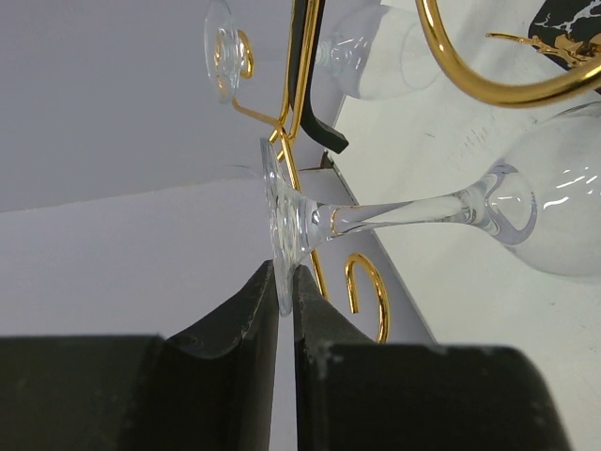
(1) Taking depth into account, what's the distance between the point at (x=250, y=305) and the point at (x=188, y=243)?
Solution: That's roughly 50.7 centimeters.
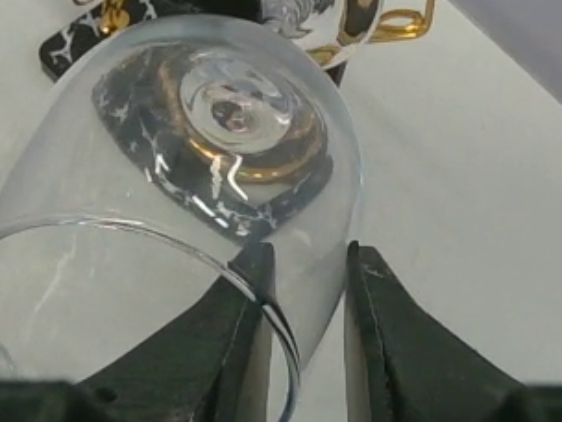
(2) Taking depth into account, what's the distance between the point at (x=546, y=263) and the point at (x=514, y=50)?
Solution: That's roughly 23.0 centimeters.
